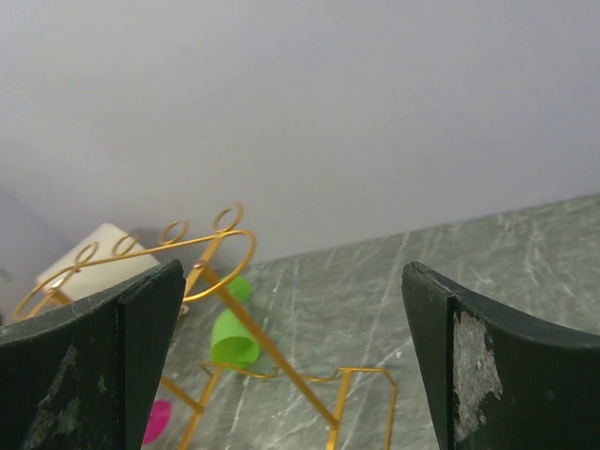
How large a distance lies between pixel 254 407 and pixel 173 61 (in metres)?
0.555

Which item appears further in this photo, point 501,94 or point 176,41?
point 176,41

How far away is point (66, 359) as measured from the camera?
0.243 feet

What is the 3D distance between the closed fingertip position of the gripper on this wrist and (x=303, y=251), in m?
0.661

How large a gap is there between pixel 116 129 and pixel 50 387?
713mm

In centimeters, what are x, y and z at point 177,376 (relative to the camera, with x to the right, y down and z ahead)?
(-24.9, 29.6, 70.4)

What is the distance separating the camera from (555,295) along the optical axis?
49.0 centimetres

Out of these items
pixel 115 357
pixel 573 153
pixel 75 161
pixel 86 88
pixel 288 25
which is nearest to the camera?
pixel 115 357

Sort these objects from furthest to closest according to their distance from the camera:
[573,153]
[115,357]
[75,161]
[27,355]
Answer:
1. [75,161]
2. [573,153]
3. [115,357]
4. [27,355]

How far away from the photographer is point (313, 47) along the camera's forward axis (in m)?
0.517

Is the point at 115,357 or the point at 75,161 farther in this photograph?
the point at 75,161

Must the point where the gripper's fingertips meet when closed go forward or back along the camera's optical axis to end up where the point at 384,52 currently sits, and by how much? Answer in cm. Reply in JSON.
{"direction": "forward", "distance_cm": 35.4}

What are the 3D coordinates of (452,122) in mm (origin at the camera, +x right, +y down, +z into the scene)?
(218, -150, 550)

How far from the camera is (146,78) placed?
1.959 feet

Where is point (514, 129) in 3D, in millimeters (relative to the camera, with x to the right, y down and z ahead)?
(305, -136, 538)

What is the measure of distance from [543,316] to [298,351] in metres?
0.364

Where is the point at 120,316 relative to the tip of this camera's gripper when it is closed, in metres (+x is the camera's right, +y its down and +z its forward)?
(-0.046, 0.008, -0.053)

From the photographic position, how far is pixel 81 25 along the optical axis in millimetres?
556

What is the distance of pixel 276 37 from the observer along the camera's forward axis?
51.8 cm

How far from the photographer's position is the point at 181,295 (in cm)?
14.7

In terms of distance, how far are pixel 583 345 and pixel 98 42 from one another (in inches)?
27.44

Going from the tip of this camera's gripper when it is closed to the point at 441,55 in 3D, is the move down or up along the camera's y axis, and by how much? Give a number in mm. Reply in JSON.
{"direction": "up", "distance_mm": 240}

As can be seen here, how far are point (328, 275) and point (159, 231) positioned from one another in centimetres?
41.7

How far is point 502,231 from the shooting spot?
0.608 metres

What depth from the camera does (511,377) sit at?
0.243 ft

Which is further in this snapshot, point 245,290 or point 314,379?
point 245,290

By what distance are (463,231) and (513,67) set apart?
275 mm
